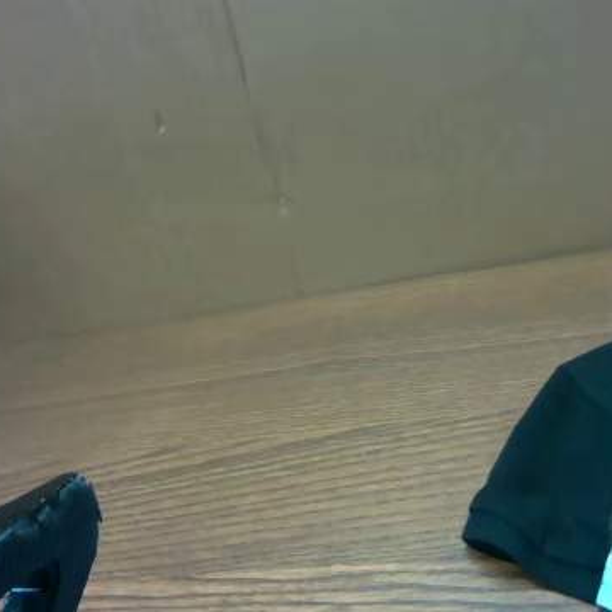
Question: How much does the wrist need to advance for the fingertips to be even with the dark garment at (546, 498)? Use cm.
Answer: 16.1 cm.

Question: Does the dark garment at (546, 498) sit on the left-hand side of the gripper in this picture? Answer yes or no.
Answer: No.

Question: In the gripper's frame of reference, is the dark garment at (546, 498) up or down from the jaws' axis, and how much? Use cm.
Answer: Down 15.3 cm.

